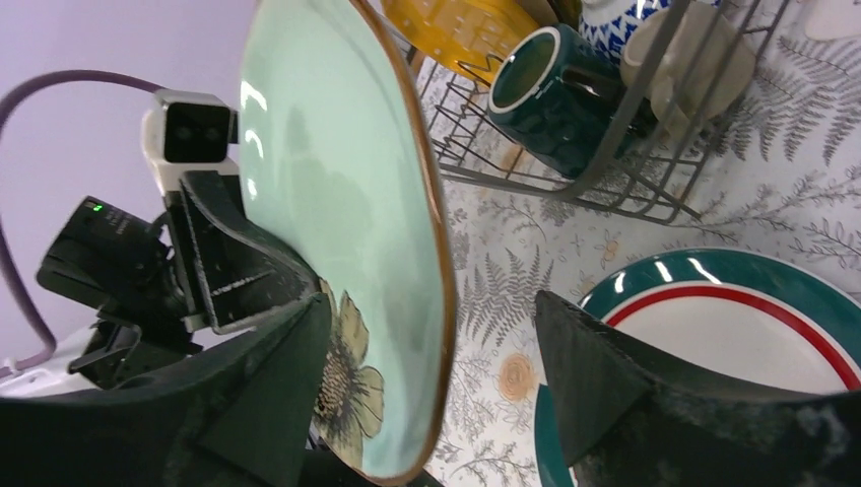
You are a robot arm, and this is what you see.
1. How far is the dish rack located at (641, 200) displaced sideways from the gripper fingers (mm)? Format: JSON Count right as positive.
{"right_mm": 149}
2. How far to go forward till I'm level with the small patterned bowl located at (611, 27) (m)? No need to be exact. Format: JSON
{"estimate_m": 0.25}
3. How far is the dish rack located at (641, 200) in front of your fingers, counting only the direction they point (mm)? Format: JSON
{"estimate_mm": 147}
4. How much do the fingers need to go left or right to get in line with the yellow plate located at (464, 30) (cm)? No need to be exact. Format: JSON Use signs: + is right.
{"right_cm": 3}
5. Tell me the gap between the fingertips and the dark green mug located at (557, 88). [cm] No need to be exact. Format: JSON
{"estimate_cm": 20}
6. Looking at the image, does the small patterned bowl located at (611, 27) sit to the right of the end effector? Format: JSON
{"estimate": true}
